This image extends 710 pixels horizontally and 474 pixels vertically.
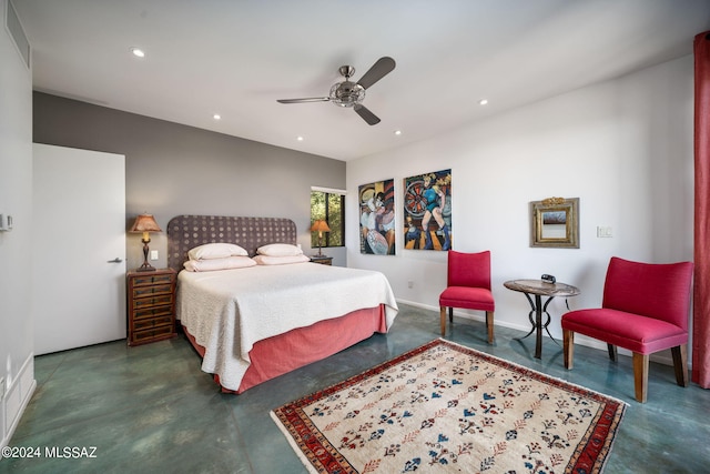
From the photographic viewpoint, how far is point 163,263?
364cm

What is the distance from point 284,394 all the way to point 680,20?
13.8 ft

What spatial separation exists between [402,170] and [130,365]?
4431 millimetres

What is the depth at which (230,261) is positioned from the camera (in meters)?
3.68

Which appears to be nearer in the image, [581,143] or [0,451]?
[0,451]

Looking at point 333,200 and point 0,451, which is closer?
point 0,451

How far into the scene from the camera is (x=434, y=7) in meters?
1.86

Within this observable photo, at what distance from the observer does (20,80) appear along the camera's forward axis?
201 cm

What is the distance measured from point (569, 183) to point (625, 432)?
2.42 meters

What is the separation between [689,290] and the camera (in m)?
2.15

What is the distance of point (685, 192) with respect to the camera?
2.43m

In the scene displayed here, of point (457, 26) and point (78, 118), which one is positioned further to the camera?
point (78, 118)

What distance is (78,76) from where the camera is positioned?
8.71ft

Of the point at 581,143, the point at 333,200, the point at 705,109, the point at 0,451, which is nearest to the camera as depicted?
the point at 0,451

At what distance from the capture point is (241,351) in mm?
2051

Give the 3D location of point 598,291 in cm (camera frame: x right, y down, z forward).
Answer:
(262, 58, 287)

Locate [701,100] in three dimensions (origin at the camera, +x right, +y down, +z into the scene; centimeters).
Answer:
(277, -109, 213)

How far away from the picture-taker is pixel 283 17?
76.9 inches

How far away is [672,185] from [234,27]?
4072 mm

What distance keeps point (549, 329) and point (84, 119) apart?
239 inches

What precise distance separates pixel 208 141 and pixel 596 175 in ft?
16.5

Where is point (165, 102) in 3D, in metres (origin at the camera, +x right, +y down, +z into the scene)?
(-2.27, -1.61, 3.20)

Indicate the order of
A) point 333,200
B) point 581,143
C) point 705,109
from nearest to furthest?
1. point 705,109
2. point 581,143
3. point 333,200
